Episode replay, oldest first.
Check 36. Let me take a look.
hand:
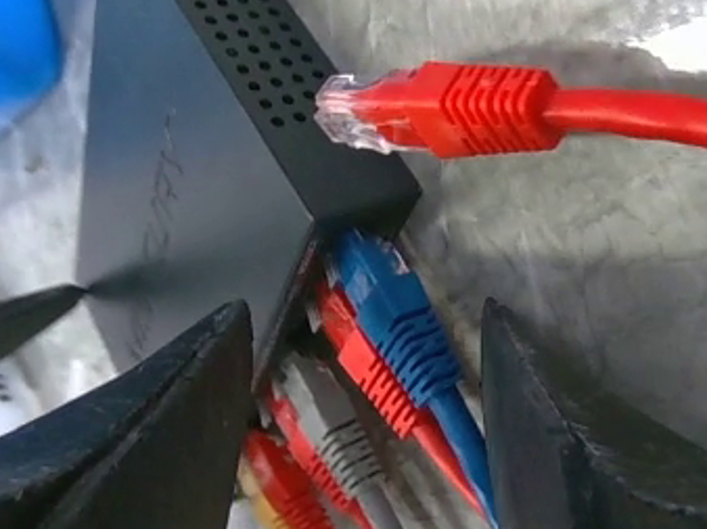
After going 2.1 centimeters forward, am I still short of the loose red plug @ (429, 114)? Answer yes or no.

No

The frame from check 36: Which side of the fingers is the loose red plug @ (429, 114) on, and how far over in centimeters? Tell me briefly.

Probably 1.1 centimeters to the right.

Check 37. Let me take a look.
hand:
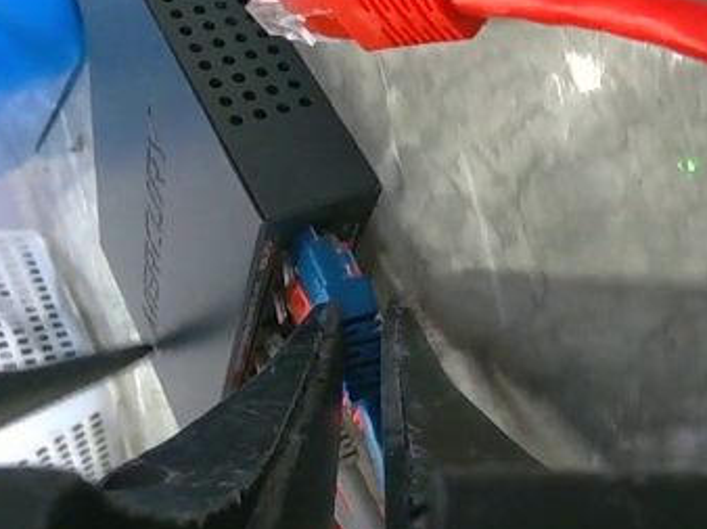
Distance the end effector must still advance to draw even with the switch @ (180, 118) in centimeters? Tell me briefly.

Close to 4.4 centimeters.

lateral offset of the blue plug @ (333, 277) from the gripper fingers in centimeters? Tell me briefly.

Just about 0.5 centimeters to the left.

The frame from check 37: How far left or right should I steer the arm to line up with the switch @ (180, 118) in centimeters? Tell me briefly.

Best guess: 3.9 centimeters to the left.

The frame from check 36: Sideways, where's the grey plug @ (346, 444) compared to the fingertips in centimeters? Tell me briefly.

Maybe 0.5 centimeters to the left.

